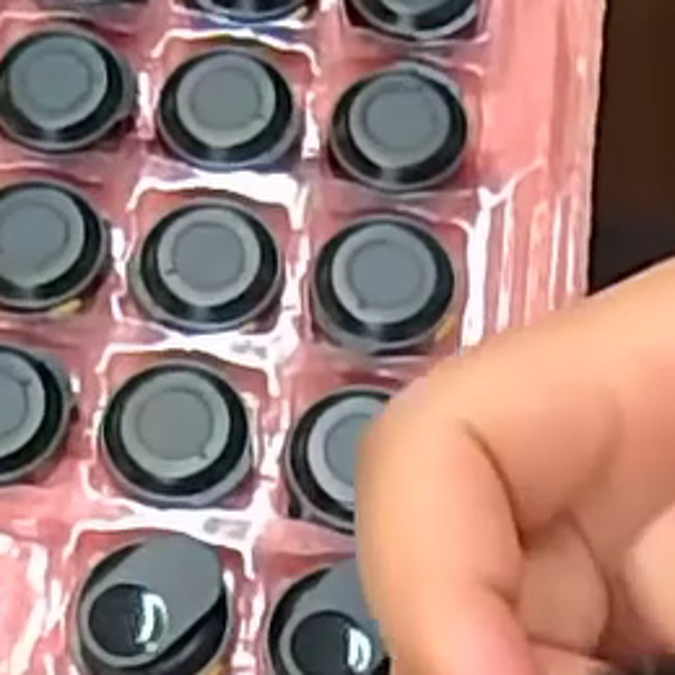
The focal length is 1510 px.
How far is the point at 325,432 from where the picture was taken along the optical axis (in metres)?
0.291

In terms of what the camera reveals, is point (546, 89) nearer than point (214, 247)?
No

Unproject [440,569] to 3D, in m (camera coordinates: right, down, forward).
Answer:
(0.011, 0.025, 0.160)

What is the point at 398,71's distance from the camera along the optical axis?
12.86 inches

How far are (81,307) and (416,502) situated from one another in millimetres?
154

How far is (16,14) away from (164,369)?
90mm

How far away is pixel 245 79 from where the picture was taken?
32.3 cm

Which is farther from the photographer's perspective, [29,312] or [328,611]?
[29,312]

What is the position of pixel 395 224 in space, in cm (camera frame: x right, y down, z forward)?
(1.2, -2.3, 31.2)

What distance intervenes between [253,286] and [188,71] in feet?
0.174

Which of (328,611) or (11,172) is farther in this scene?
(11,172)

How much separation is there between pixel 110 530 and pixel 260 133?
0.300ft

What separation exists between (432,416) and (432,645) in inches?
1.06

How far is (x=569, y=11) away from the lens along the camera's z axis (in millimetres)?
346

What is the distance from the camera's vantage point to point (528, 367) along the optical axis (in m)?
0.175

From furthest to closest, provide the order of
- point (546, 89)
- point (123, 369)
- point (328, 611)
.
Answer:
point (546, 89)
point (123, 369)
point (328, 611)

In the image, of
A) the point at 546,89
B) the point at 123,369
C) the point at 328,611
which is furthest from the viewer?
the point at 546,89

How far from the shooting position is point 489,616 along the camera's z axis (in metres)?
0.158

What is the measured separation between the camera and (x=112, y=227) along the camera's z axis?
312 mm

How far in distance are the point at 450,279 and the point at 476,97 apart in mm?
45

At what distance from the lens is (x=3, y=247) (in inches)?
12.01

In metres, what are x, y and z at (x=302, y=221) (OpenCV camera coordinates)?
(-0.007, -0.024, 0.315)

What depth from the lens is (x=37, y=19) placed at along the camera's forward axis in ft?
1.077
